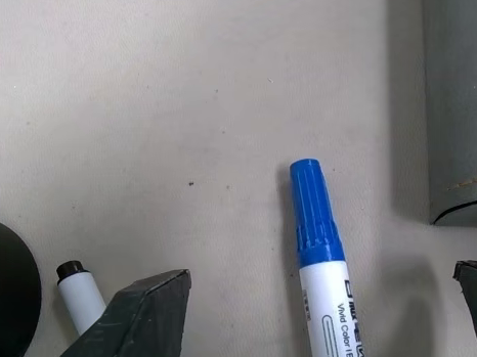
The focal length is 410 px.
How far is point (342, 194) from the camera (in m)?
0.12
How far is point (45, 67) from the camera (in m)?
0.15
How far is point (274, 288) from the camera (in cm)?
11.7
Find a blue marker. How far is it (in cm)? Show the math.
Position in the image: (337, 347)
Edge pixels: (308, 324), (355, 316)
Apparent size = sqrt((355 - 308)^2 + (324 - 316)^2) = 48 px
Actual size: about 1.2 cm
Distance = focal length * actual size / apparent size = 410 * 1.2 / 48 = 10.2 cm
